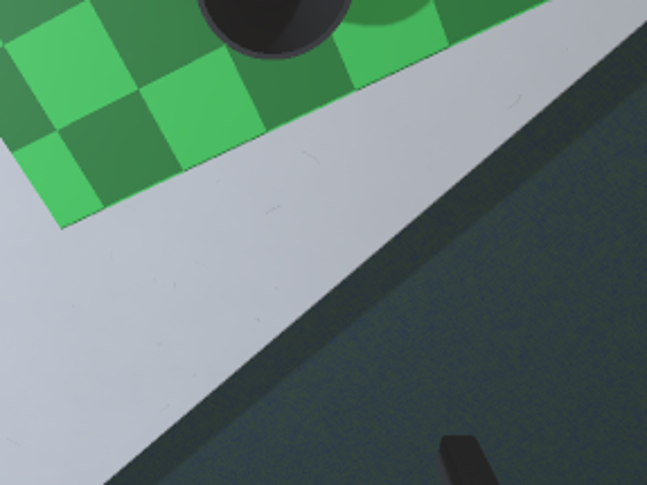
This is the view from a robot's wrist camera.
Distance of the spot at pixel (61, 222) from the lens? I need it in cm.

44.9 centimeters

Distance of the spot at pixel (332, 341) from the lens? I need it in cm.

138.3 centimeters

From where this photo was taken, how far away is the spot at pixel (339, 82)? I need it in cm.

43.3 centimeters

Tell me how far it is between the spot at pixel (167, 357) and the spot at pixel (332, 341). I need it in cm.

89.0 centimeters

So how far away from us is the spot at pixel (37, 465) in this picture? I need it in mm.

542 millimeters

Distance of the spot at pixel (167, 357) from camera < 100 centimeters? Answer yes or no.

yes

